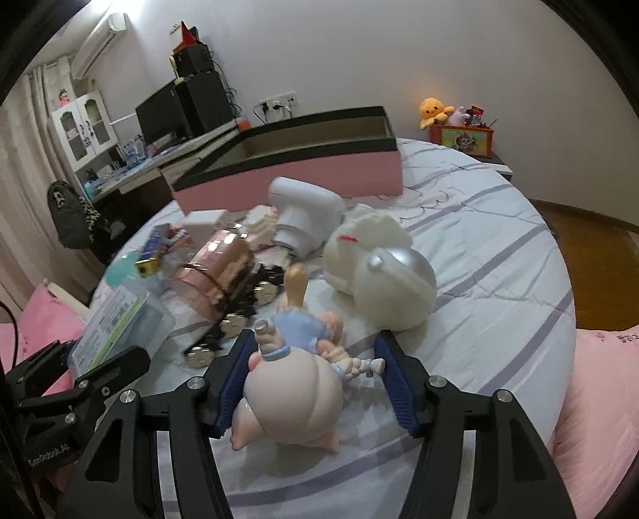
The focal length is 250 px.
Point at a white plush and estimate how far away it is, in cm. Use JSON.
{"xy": [383, 275], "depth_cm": 10.2}
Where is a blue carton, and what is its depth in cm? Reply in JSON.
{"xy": [154, 245], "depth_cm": 18.6}
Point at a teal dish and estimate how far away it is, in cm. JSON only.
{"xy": [120, 267], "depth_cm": 18.8}
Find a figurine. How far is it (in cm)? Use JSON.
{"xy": [294, 383], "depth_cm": 7.6}
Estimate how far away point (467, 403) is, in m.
0.064
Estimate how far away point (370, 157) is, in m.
0.201
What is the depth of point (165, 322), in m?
0.133
